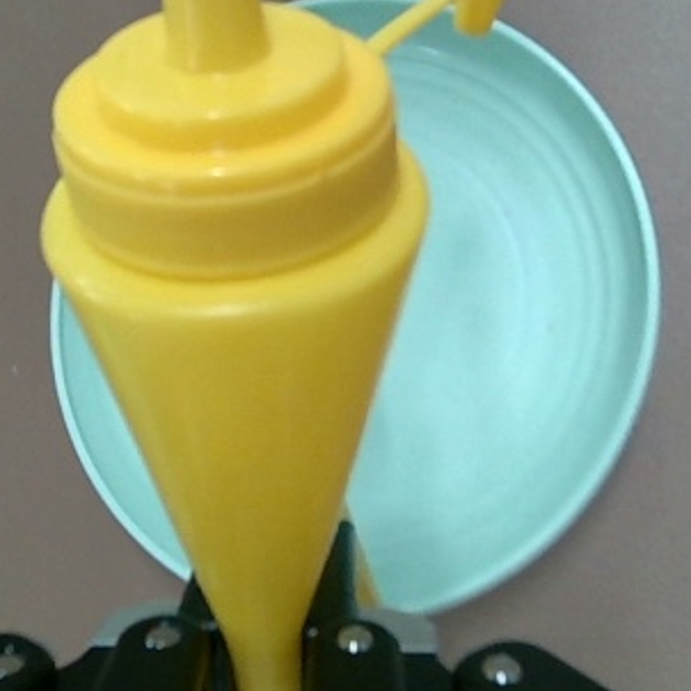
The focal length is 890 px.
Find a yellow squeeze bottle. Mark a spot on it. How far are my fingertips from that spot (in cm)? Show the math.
Where the fingertips would meet: pixel (285, 575), depth: about 16.4 cm
Yellow squeeze bottle: pixel (234, 216), depth: about 7.7 cm
Ahead = object depth - fingertip depth = 7.7 - 16.4 = -8.7 cm
Right of the fingertips: about 0.1 cm
Down from the fingertips: about -6.3 cm
Total distance = sqrt(ahead^2 + right^2 + down^2) = sqrt((-8.7)^2 + 0.1^2 + (-6.3)^2) = 10.7 cm
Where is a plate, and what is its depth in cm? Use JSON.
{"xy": [509, 399], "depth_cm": 27.0}
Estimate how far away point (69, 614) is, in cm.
30.4
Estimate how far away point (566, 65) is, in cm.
29.3
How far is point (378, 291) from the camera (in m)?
0.084
